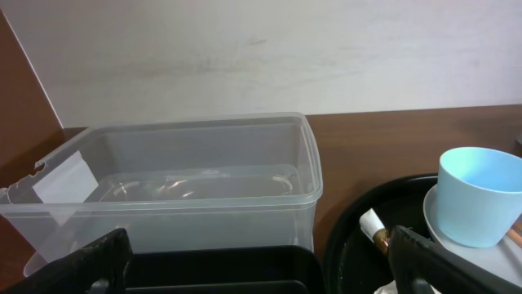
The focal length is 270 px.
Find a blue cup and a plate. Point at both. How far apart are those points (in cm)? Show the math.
Blue cup: at (483, 216), depth ≈ 24.7 cm
Plate: at (499, 258), depth ≈ 26.3 cm
Offset in the image plane ≈ 5.4 cm
Depth offset = 26.3 − 24.7 = 1.6 cm
Straight-line distance = √(offset in the image plane² + depth offset²) = √(5.4² + 1.6²) = 5.6 cm
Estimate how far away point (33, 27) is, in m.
0.556
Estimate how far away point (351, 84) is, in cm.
58.8
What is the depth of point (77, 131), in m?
0.650
